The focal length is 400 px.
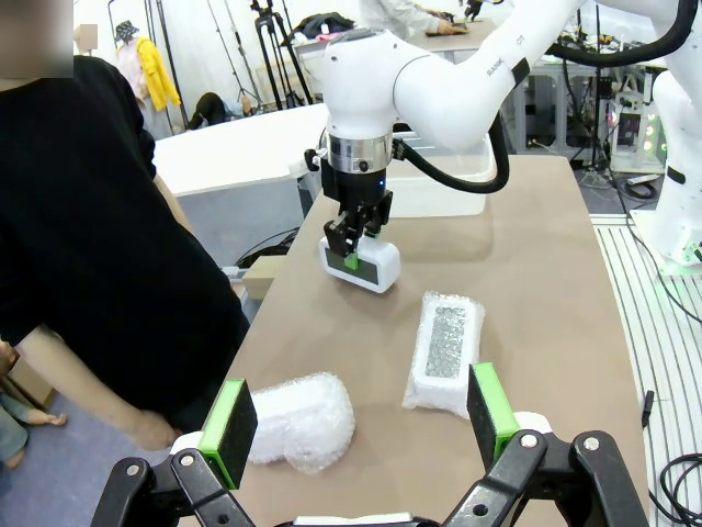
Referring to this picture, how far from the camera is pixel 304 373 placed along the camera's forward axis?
1.853 feet

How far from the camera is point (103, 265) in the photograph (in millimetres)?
514

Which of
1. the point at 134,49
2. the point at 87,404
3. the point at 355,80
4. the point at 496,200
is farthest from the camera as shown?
the point at 134,49

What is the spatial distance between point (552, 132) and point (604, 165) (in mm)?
485

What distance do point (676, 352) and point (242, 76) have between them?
14.975 ft

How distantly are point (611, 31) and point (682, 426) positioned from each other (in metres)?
2.295

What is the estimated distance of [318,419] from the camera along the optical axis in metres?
0.417

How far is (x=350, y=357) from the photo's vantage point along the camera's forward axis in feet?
1.868

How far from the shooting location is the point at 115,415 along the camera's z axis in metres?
0.577

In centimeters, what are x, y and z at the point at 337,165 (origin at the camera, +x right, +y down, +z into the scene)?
(-2.3, -13.9, 51.5)

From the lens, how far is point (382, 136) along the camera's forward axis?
1.600ft

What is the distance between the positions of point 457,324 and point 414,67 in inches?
12.80

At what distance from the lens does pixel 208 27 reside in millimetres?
3649

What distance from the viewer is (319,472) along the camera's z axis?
0.447 metres

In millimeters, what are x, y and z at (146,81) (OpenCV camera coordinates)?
(-2010, -1818, 3189)

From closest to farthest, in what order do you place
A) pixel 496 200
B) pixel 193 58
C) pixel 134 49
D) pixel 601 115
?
pixel 496 200 → pixel 601 115 → pixel 134 49 → pixel 193 58

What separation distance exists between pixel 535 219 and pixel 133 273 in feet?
2.363

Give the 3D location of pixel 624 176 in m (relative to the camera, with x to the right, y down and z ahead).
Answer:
(1.733, -0.602, 2.100)

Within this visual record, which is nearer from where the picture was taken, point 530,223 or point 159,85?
point 530,223

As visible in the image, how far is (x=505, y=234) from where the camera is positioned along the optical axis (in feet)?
2.290

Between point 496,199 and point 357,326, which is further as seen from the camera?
point 496,199

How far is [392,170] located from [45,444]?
2.223 metres

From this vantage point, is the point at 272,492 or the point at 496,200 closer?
the point at 272,492
